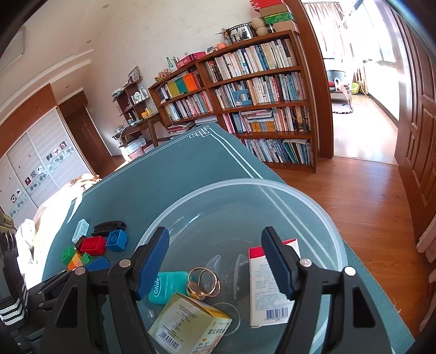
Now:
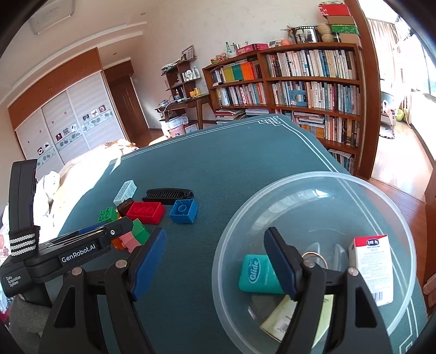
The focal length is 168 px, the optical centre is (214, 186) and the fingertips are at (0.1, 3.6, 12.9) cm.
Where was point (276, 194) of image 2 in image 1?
[182, 210]
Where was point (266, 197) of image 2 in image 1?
[171, 215]
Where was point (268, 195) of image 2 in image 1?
[174, 213]
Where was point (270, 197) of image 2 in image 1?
[176, 215]
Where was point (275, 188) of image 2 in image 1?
[180, 205]
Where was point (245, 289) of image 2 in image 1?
[152, 301]
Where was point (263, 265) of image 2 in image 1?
[163, 281]
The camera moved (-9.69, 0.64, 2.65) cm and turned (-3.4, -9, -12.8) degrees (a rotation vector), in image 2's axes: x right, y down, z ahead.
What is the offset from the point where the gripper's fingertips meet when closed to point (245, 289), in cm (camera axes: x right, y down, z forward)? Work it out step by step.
Match in image 1: (152, 301)
Lens distortion: too large to triangulate
Depth ≈ 13.3 cm
Right of the camera ≈ 2.8 cm
Down from the camera ≈ 9.6 cm
Offset = (right, down, depth) - fingertips = (2.8, 9.6, 13.3) - (0.1, 3.6, 12.9) = (2.7, 6.0, 0.4) cm
Between the fingers? no
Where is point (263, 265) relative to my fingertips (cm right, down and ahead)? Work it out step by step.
Match in image 1: (163, 281)
Lens distortion: too large to triangulate
Depth ≈ 14.2 cm
Right of the camera ≈ 4.6 cm
Down from the camera ≈ 7.5 cm
Offset = (right, down, depth) - fingertips = (4.6, 7.5, 14.2) - (0.1, 3.6, 12.9) = (4.5, 3.9, 1.3) cm
Between the fingers? no
